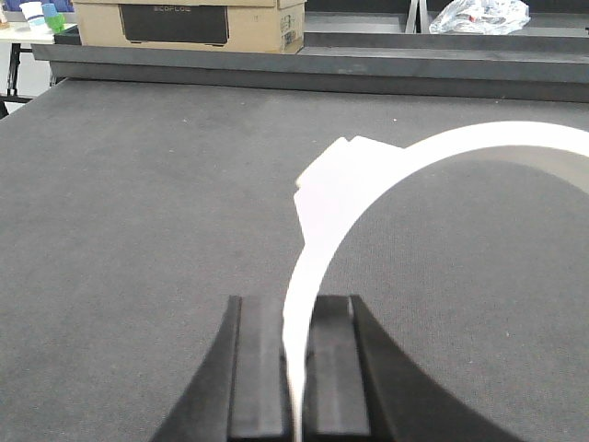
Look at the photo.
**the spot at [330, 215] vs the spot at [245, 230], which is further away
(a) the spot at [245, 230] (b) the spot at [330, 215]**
a

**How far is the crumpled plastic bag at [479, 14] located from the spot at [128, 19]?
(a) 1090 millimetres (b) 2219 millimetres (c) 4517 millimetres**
a

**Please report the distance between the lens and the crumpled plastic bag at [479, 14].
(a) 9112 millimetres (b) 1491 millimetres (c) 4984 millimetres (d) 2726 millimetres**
b

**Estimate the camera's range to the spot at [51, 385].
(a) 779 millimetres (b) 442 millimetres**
b

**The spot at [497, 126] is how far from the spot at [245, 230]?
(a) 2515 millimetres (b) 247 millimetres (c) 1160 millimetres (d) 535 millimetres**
d

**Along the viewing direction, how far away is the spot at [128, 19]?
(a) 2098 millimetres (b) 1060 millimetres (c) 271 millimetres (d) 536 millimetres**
b

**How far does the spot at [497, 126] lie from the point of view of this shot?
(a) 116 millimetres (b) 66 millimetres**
a

